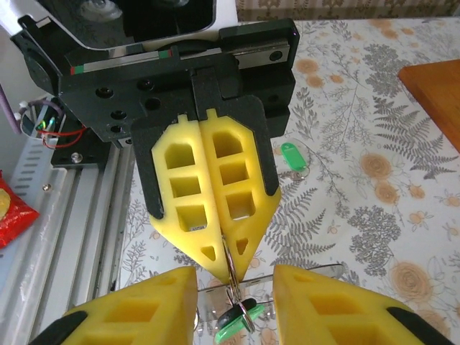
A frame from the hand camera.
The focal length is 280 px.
If this photo were rotated 90 degrees counterclockwise, would the green key at pixel (295, 158) be below or above the thin straight metal strip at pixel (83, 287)?
=> above
If a spotlight sweeping sideways lit the thin straight metal strip first and then the green key at pixel (295, 158), which way was it moving, left or right?
=> right
Sorting the thin straight metal strip and the green key at pixel (295, 158) by pixel row counted from the top, smallest first, which ends up first in the list: the green key at pixel (295, 158) or the thin straight metal strip?
=> the green key
If y coordinates were measured upward from the bottom edge of the photo, which of the green key at pixel (295, 158) or the thin straight metal strip would have the larger y?
=> the green key
